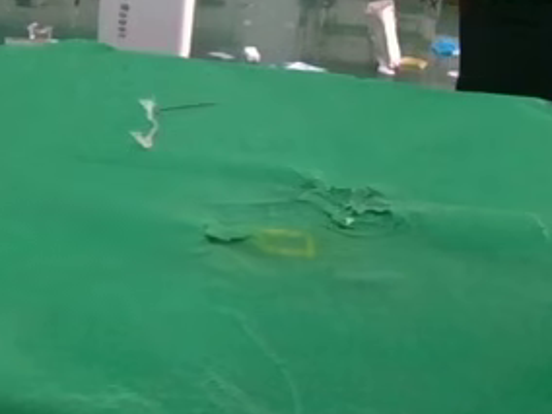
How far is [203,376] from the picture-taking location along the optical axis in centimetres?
33.7

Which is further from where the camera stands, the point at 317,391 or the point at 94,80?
the point at 94,80

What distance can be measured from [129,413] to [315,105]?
1.555 feet

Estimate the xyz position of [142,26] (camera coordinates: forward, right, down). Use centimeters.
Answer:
(244.1, -43.3, -58.8)

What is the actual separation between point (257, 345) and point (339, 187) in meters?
0.216

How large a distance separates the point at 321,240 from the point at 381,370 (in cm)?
13.0

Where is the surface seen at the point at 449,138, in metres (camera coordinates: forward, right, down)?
(0.686, 0.155, -0.061)

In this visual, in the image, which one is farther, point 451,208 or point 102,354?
point 451,208

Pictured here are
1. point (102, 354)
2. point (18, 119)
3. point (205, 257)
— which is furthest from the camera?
point (18, 119)

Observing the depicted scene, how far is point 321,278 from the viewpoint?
0.431m

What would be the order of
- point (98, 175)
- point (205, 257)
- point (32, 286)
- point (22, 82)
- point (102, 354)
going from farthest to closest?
point (22, 82) → point (98, 175) → point (205, 257) → point (32, 286) → point (102, 354)

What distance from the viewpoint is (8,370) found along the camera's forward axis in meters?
0.319

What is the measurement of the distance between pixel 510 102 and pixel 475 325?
48.1 cm

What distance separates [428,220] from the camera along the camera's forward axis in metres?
0.519

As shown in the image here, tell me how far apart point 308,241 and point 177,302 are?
112 mm

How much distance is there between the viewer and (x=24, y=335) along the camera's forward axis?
0.342 m

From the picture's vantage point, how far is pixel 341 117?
0.712 metres

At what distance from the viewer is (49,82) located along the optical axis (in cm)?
69.3

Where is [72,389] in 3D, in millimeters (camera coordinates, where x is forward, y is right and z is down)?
(314, -83, 74)

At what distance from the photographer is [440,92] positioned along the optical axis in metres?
0.831

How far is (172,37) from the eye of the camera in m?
2.469

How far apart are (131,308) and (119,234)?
0.078 m
